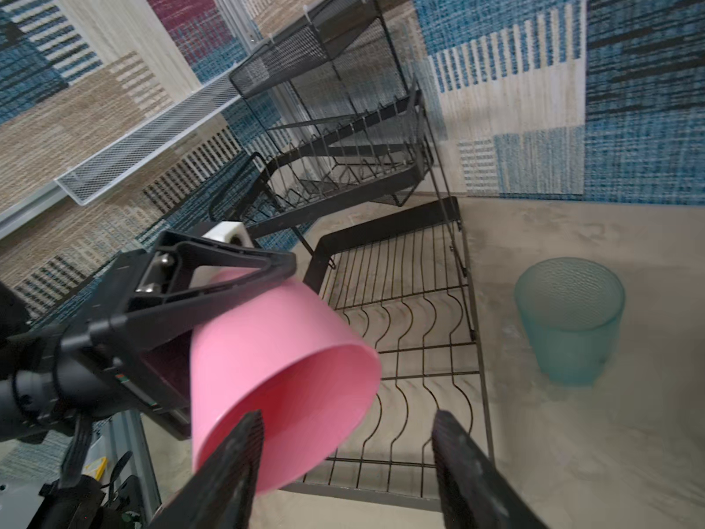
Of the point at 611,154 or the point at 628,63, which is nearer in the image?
the point at 628,63

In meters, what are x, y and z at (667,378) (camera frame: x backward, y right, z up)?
(-0.292, 0.302, -0.102)

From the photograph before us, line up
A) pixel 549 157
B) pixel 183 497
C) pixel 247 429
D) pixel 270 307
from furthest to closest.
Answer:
pixel 549 157
pixel 270 307
pixel 247 429
pixel 183 497

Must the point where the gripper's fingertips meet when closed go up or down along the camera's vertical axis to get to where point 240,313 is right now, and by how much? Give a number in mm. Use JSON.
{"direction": "up", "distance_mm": 28}

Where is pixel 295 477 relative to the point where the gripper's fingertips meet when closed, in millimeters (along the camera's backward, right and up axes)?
(-55, -28, -50)

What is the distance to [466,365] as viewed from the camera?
381 mm

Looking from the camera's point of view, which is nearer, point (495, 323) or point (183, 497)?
point (183, 497)

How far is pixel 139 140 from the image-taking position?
1.891ft

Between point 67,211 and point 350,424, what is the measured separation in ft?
2.31

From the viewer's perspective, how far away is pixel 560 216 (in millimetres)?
473

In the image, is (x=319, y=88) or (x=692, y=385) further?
(x=319, y=88)

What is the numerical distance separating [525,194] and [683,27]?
0.26 meters

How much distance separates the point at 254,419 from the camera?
89 mm

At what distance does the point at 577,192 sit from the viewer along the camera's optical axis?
0.49 meters

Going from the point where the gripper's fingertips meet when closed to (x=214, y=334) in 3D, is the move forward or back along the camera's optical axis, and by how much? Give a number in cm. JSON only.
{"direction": "forward", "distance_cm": 4.2}

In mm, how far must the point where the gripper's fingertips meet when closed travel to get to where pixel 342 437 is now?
75

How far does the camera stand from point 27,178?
520 mm

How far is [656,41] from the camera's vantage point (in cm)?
33.8

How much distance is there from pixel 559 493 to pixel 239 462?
328 mm

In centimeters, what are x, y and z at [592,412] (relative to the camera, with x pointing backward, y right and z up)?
(-30.0, 23.8, -13.7)

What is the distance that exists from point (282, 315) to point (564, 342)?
0.830 ft

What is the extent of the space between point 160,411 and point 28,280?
639 mm

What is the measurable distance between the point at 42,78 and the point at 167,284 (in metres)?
0.66

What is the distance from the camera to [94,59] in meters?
0.55

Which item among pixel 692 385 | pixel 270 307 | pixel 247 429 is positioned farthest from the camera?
pixel 692 385

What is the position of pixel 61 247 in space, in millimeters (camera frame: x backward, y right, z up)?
(-568, -567, 32)

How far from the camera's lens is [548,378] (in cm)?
33.7
